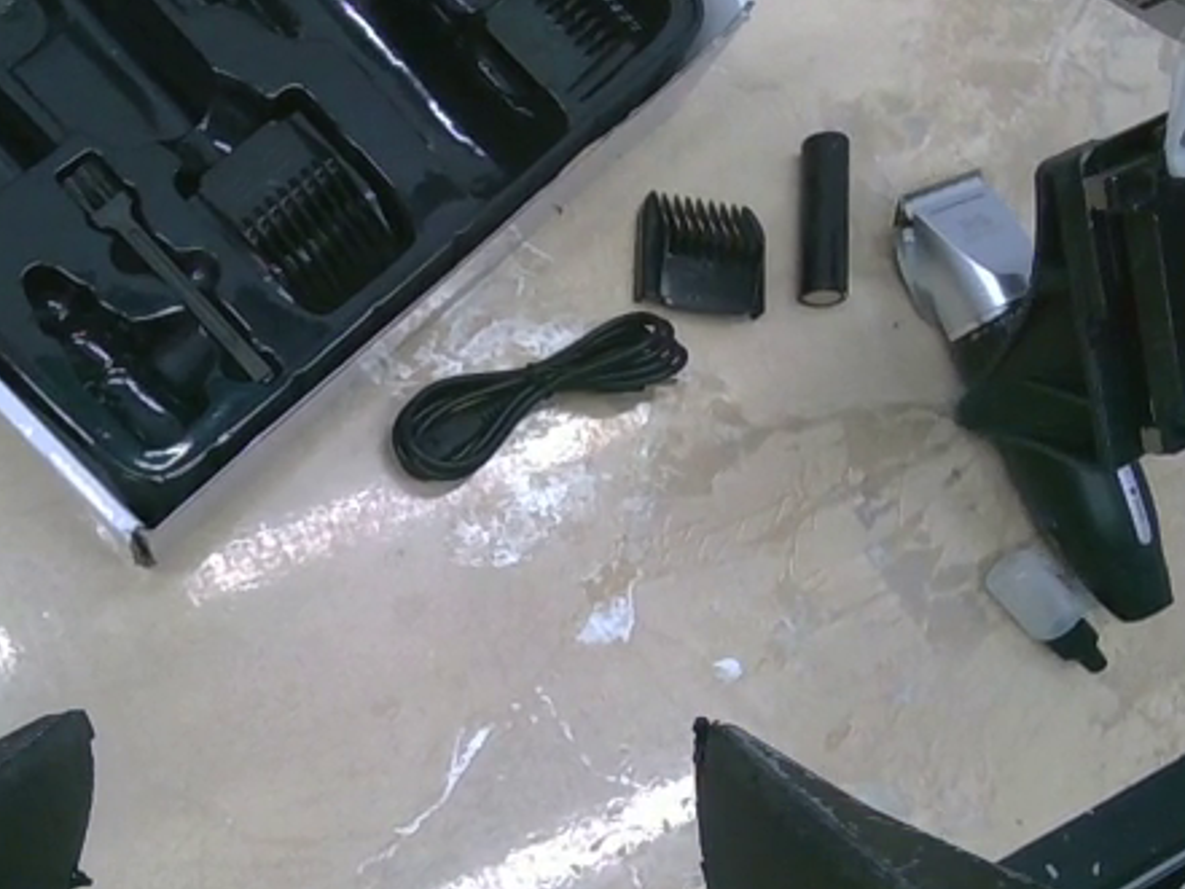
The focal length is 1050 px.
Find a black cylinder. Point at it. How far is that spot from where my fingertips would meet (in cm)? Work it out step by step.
Where the fingertips would meet: at (389, 735), depth ≈ 14.8 cm
Black cylinder: at (826, 151), depth ≈ 40.4 cm
Ahead = object depth - fingertip depth = 40.4 - 14.8 = 25.6 cm
Right of the fingertips ≈ 15.5 cm
Down from the fingertips ≈ -18.4 cm
Straight-line distance = √(ahead² + right² + down²) = √(25.6² + 15.5² + (-18.4)²) = 35.1 cm
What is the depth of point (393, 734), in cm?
35.1
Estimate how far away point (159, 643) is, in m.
0.340
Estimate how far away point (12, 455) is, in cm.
33.9
